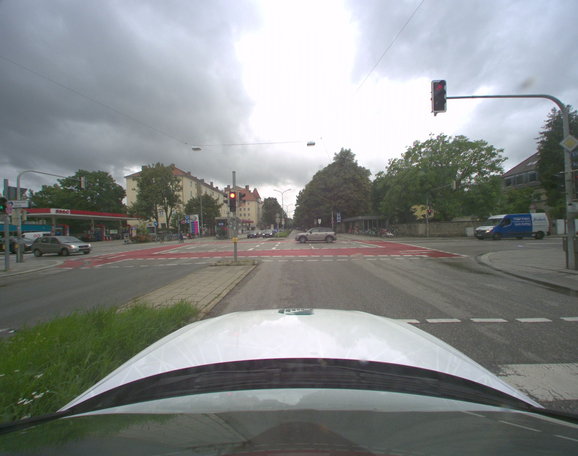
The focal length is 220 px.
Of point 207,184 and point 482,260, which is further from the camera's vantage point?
point 207,184

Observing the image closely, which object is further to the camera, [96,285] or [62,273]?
[62,273]

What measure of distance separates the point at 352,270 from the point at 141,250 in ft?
63.9

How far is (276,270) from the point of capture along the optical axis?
25.6 feet

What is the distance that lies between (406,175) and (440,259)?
17.8 metres

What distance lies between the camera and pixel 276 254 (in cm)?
1279

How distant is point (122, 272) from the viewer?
28.8 ft

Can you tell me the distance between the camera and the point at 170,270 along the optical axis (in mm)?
8697

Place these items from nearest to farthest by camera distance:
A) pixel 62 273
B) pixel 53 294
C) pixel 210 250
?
1. pixel 53 294
2. pixel 62 273
3. pixel 210 250

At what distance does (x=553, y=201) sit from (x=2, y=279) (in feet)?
172

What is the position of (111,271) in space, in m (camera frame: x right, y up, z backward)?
(-7.81, -1.90, -9.32)

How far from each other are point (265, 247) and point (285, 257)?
744 cm

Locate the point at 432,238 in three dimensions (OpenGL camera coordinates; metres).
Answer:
(16.25, -1.30, -25.11)

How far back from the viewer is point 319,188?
167 feet

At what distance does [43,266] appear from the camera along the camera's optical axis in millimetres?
10565

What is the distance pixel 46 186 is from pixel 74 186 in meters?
19.5

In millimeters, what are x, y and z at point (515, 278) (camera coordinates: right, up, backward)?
(6299, -1450, -6132)

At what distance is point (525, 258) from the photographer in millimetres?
9011

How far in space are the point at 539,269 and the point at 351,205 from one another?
39.5 m

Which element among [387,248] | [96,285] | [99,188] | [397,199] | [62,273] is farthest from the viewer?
[99,188]

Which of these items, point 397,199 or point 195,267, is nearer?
point 195,267

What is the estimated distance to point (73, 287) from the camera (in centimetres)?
644

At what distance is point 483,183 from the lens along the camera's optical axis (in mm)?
25152
